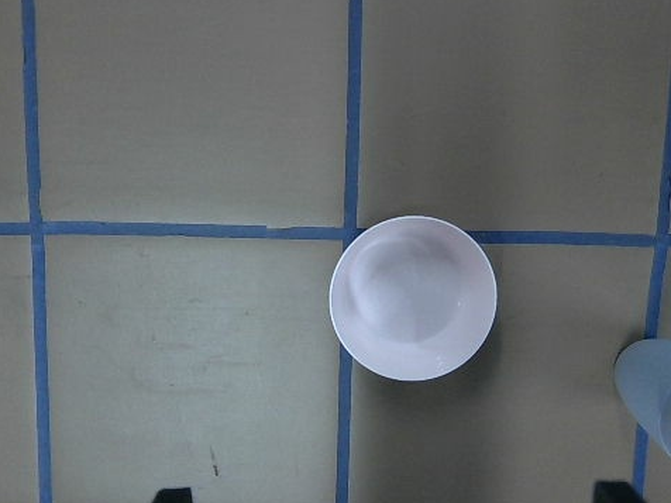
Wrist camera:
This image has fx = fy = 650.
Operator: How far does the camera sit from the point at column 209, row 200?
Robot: Approximately 0.497 m
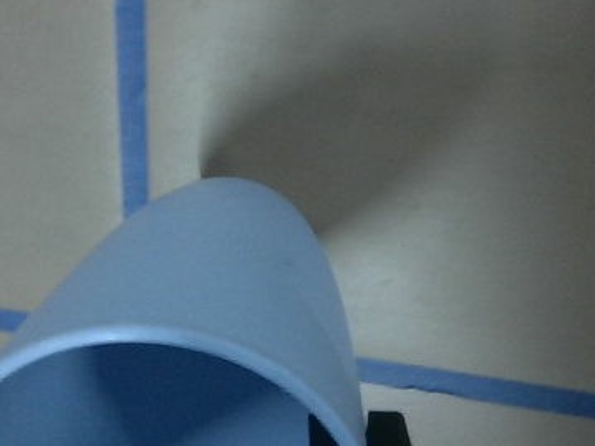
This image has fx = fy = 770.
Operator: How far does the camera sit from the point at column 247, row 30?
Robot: Approximately 0.231 m
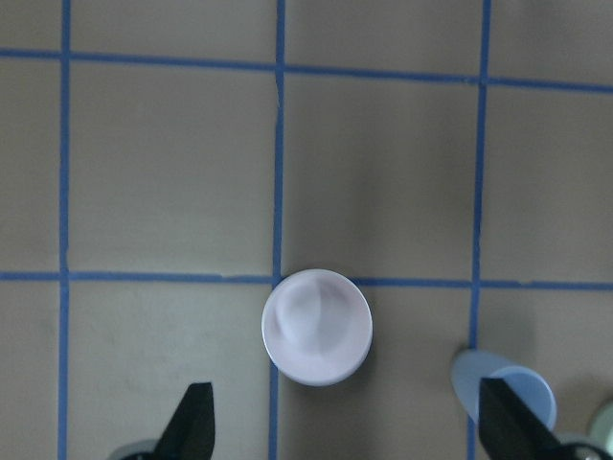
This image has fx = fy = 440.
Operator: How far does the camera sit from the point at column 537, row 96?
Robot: Approximately 0.535 m
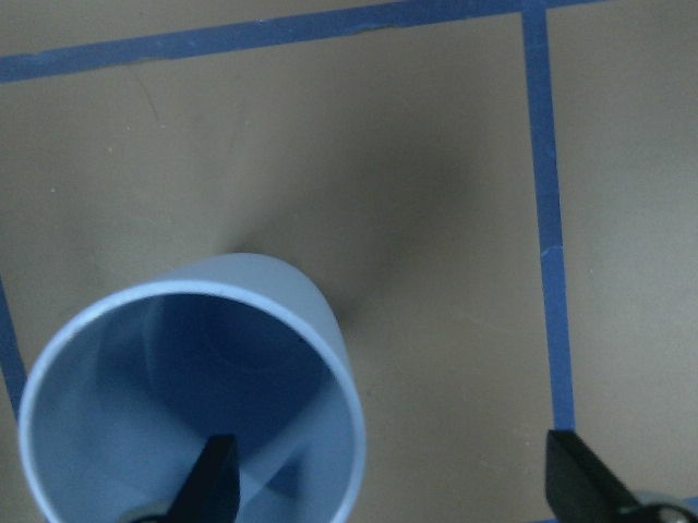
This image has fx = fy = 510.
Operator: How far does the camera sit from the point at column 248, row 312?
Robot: Approximately 0.214 m
